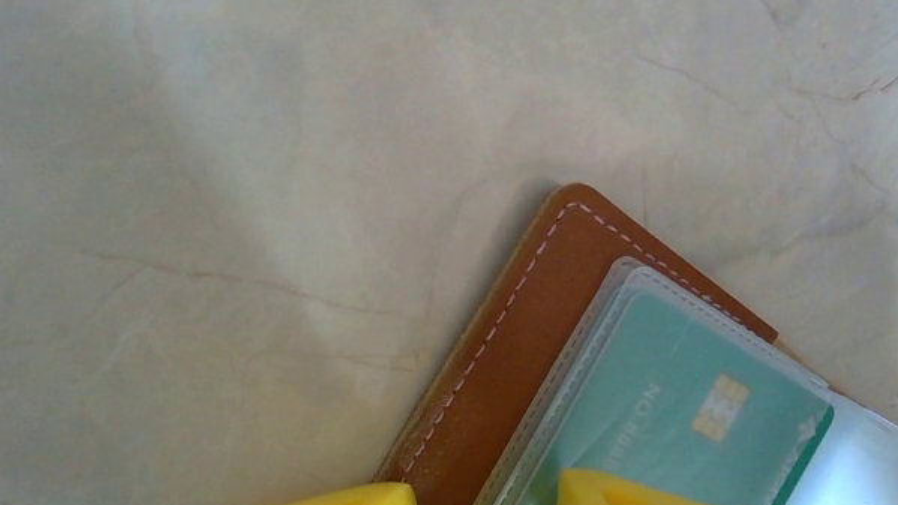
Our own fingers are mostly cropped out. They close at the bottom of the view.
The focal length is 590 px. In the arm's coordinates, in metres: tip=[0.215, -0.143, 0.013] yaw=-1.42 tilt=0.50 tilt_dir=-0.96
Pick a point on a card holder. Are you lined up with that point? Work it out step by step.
Card holder: at (502, 366)
Where the gripper would land: (476, 500)
Gap right in the picture ≈ 0.004 m
Gap up in the picture ≈ 0.022 m
Picture right, in the arm's axes = (cos(yaw), sin(yaw)) = (cos(-1.42), sin(-1.42)) = (0.150, -0.989)
Picture up, in the arm's axes = (-sin(yaw), cos(yaw)) = (0.989, 0.150)
Move = gap right * picture right + gap up * picture up = 0.004 * (0.150, -0.989) + 0.022 * (0.989, 0.150) = (0.022, -0.001) m
Target = tip + move = (0.215, -0.143) + (0.022, -0.001) = (0.237, -0.144) m
Distance to move = sqrt(0.022^2 + (-0.001)^2) = 0.022 m
Lined up (within 0.02 m)? 0.022 >= 0.02, so no
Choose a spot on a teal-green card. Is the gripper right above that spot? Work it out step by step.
Teal-green card: at (682, 405)
Where the gripper would land: (476, 500)
Gap right in the picture ≈ 0.035 m
Gap up in the picture ≈ 0.012 m
Picture right, in the arm's axes = (cos(yaw), sin(yaw)) = (cos(-1.42), sin(-1.42)) = (0.150, -0.989)
Picture up, in the arm's axes = (-sin(yaw), cos(yaw)) = (0.989, 0.150)
Move = gap right * picture right + gap up * picture up = 0.035 * (0.150, -0.989) + 0.012 * (0.989, 0.150) = (0.017, -0.033) m
Target = tip + move = (0.215, -0.143) + (0.017, -0.033) = (0.232, -0.176) m
Distance to move = sqrt(0.017^2 + (-0.033)^2) = 0.037 m
Lined up (within 0.02 m)? 0.037 >= 0.02, so no
